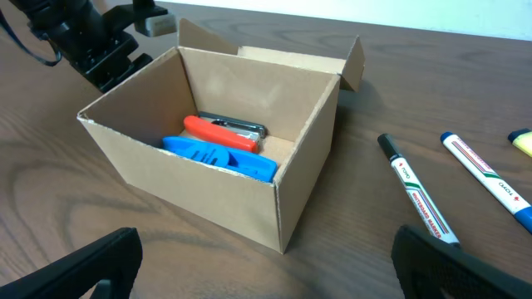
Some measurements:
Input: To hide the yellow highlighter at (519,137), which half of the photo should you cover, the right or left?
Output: right
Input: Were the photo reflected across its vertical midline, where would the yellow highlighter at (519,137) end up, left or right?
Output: left
